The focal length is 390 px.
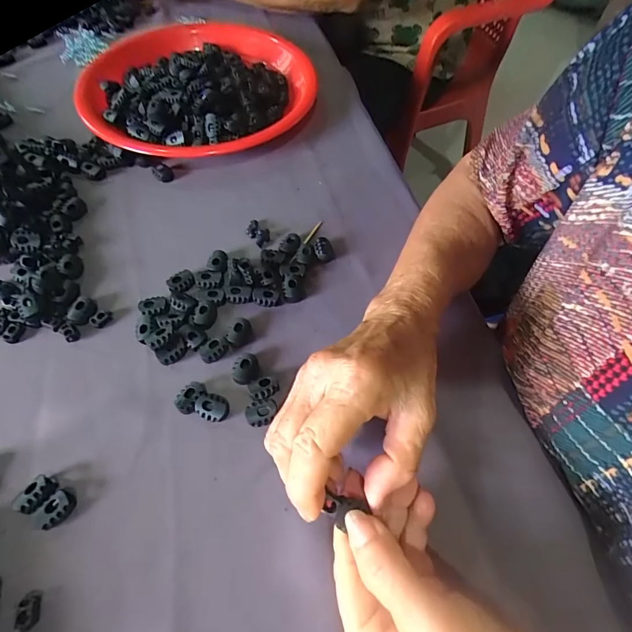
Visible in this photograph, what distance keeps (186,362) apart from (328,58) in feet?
1.691

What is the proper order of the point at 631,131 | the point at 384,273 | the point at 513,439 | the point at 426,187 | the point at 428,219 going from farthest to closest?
1. the point at 426,187
2. the point at 384,273
3. the point at 428,219
4. the point at 513,439
5. the point at 631,131

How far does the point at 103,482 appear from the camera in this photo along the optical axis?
0.250 metres

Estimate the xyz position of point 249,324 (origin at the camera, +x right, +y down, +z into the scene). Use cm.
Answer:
(-5.1, 0.7, 30.6)

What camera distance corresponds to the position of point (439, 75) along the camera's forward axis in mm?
693

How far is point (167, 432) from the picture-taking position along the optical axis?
266mm

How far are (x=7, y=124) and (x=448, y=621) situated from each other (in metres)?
0.575

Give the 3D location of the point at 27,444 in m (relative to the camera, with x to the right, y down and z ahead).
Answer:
(-0.190, 0.084, 0.259)

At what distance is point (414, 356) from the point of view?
0.212 metres

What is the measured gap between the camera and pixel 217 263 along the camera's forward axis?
1.090 ft

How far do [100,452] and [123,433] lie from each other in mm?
18

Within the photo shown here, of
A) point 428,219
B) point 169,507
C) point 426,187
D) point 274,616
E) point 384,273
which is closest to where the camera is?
point 274,616

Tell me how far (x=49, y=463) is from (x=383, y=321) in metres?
0.231

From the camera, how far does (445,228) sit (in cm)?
29.8

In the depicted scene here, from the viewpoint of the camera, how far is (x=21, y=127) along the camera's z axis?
43.1 cm

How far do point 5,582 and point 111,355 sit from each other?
0.466 feet

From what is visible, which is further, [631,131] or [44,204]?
[44,204]

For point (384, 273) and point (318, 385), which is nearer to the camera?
point (318, 385)

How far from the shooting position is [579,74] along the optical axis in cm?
22.5

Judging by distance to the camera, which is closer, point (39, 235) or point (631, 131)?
point (631, 131)

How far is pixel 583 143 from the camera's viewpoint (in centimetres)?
22.6

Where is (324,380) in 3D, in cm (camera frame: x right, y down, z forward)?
(0.4, 3.2, 19.7)

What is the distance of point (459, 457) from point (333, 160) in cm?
30.0
